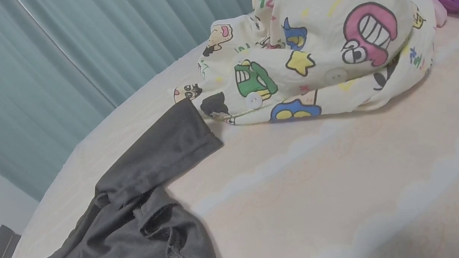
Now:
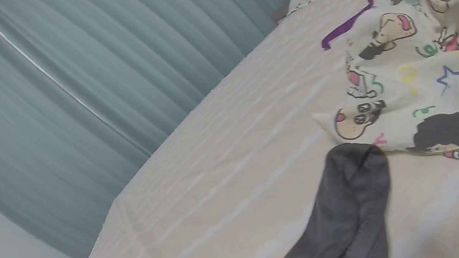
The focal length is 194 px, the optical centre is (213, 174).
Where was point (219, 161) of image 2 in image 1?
[143, 117]
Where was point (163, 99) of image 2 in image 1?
[138, 58]
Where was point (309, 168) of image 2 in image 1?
hidden
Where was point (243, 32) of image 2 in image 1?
[226, 10]
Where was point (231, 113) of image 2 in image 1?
[171, 82]
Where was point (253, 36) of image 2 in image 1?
[235, 14]
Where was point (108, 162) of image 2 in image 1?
[78, 110]
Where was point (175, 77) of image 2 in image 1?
[153, 39]
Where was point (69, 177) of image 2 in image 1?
[40, 119]
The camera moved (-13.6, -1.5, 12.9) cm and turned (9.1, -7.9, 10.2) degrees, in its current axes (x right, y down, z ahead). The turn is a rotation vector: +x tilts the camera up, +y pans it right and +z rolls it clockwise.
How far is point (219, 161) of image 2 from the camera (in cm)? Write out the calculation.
Same point in image 1: (143, 117)
Lens distortion: too large to triangulate
Depth by eye ≈ 36.3 cm
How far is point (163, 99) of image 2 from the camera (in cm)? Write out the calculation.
Same point in image 1: (138, 58)
Lens distortion: too large to triangulate
Depth by eye ≈ 126.4 cm
